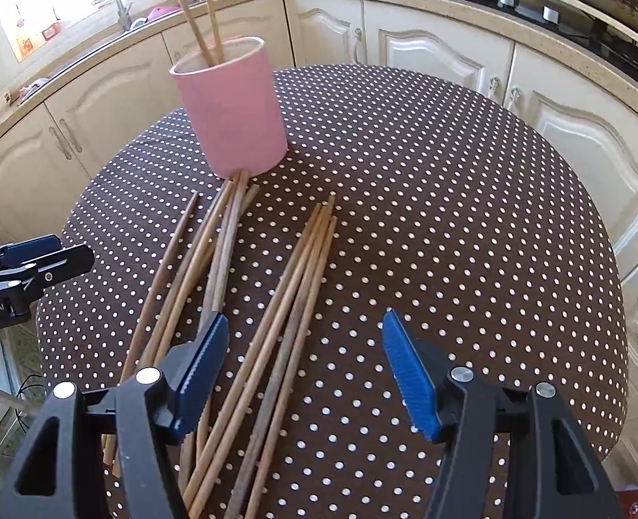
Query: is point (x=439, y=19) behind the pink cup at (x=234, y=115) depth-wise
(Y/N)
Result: Y.
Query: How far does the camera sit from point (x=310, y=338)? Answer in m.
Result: 0.18 m.
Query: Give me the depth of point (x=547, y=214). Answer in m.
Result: 0.20 m.
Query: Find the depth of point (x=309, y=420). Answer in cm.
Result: 15 cm.
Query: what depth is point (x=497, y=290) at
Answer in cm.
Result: 18 cm.
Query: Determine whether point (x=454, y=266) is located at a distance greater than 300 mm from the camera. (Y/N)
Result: N.
